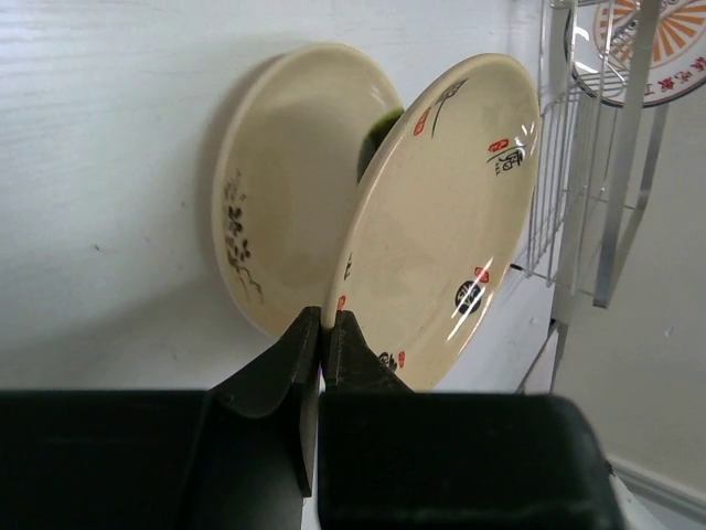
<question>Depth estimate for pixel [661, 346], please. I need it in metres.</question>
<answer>0.802 m.</answer>
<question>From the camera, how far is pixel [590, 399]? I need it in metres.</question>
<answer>0.940 m.</answer>
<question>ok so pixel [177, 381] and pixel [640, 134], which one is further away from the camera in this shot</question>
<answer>Pixel [640, 134].</answer>
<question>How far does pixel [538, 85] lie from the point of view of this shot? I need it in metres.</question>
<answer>0.484 m.</answer>
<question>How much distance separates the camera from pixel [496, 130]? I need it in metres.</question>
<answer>0.190 m.</answer>
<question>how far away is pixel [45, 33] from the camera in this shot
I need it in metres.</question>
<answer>0.129 m.</answer>
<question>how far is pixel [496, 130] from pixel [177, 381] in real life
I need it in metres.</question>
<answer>0.181 m.</answer>
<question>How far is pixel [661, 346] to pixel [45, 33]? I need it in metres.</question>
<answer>0.983 m.</answer>
